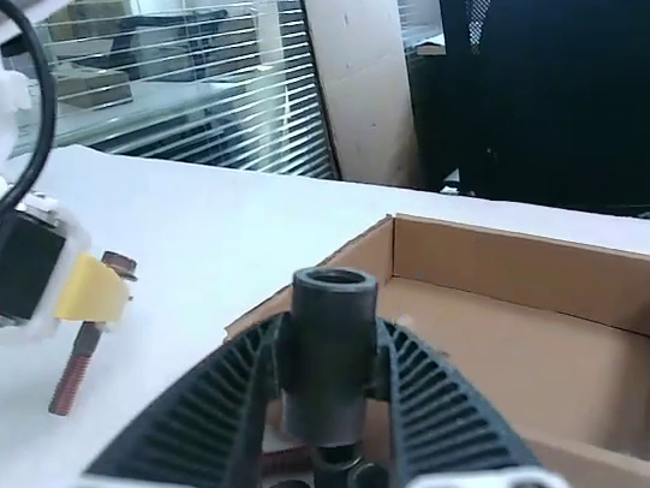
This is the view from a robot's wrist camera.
Question: How far do you reckon the upright sleeve located at (331, 364) is from point (367, 107)?
Answer: about 1146 mm

Question: Which is the closer of the two, the upright sleeve located at (331, 364) or point (395, 284)?
Answer: the upright sleeve located at (331, 364)

Question: I need to know: is point (532, 275) over 150 mm from the camera? True or false?
Answer: true

Question: How far away does point (182, 245) sit from the point where this was shot?
Answer: about 420 mm

Question: What's the range from the camera to point (91, 208)?
Answer: about 511 mm

Question: Tell me the distance between the camera and point (504, 380).
Answer: about 244 mm

Question: What depth does the camera see point (367, 107) at?
Answer: about 1213 mm

Question: Under 80 mm from the camera, point (572, 450)? True or false?
Answer: false

